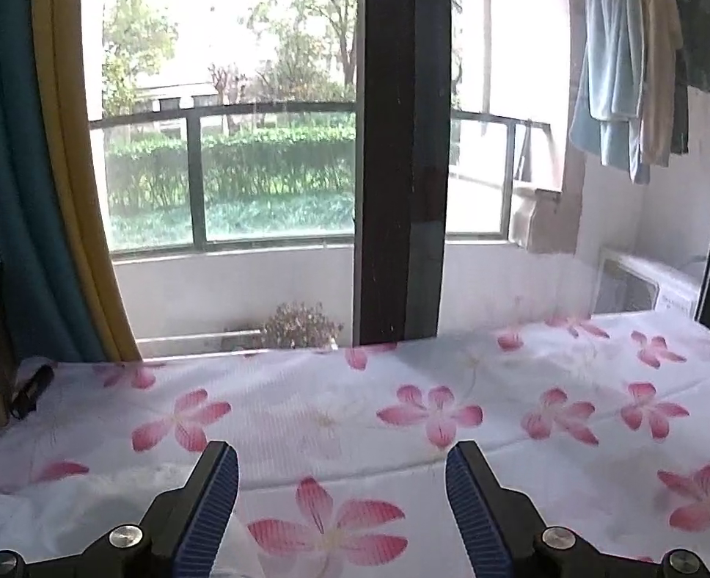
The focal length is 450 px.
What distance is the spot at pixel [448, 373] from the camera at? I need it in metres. 0.503 metres.
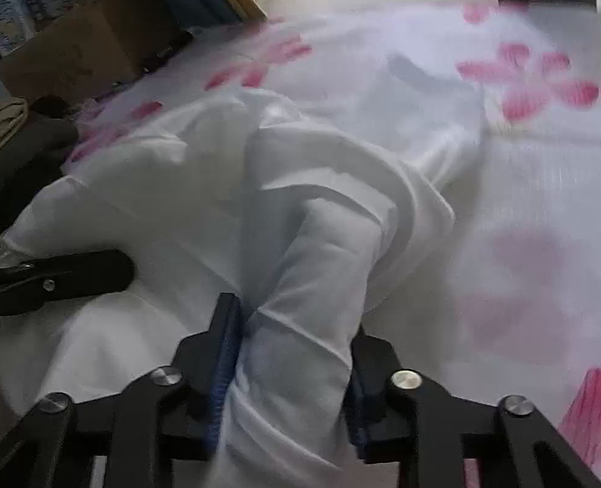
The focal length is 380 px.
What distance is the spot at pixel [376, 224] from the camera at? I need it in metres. 0.111 metres.
